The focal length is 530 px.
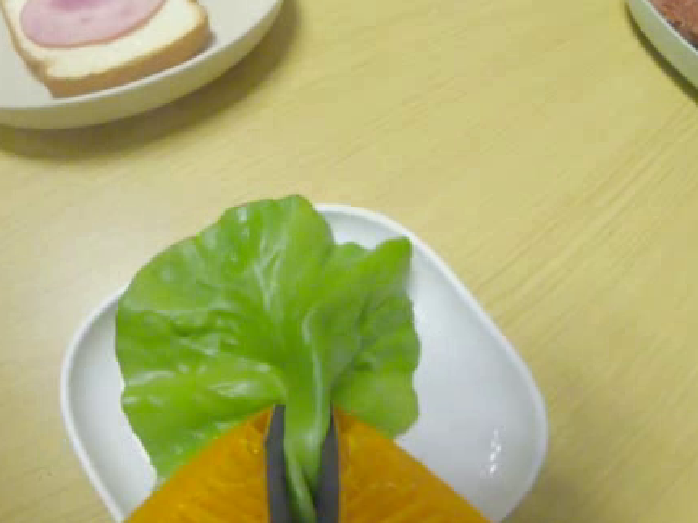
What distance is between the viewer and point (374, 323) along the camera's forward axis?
0.561 ft

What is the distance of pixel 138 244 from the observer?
7.70 inches

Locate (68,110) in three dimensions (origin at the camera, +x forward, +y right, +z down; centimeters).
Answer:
(18.6, -11.4, -6.9)

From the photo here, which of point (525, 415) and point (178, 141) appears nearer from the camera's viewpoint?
point (525, 415)

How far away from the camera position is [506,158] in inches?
9.34

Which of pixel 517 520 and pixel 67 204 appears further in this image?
pixel 67 204

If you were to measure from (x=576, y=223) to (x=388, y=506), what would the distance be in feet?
0.57

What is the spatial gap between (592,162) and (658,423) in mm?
145

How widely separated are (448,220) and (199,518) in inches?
6.53

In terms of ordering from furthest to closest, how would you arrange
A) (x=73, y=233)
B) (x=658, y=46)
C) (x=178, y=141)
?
(x=658, y=46)
(x=178, y=141)
(x=73, y=233)

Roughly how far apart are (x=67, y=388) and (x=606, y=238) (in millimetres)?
230

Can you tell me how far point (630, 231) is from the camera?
22.3cm

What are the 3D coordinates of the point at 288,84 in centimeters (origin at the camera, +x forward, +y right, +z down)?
(24.8, -2.9, -10.0)

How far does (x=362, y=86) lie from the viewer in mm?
253

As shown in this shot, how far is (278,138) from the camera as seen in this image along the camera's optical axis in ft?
0.76

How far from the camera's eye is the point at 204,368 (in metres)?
0.15

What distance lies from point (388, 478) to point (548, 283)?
0.13 meters

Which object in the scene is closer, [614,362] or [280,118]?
[614,362]

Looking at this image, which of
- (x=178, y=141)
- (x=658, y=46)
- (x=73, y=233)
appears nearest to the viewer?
(x=73, y=233)

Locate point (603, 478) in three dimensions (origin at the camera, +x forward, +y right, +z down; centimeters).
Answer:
(17.2, 9.9, 9.8)

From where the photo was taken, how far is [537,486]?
0.17 m

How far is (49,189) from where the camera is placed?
202mm

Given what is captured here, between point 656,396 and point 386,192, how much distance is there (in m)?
0.15
